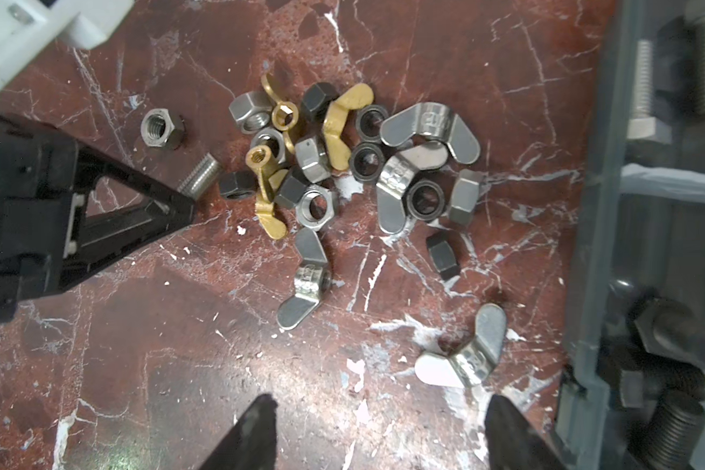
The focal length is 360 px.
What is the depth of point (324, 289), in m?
0.211
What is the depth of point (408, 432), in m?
0.203
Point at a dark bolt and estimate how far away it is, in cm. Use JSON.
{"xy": [664, 447], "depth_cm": 15.2}
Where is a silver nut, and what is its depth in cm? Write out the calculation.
Location: (161, 128)
Edges: (140, 128), (184, 128)
Apparent span = 184 - 140 = 44 px
Actual span: about 3.0 cm
Distance from the camera = focal length * actual span / apparent span = 360 * 3.0 / 44 = 24.5 cm
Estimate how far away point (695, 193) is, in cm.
15.2
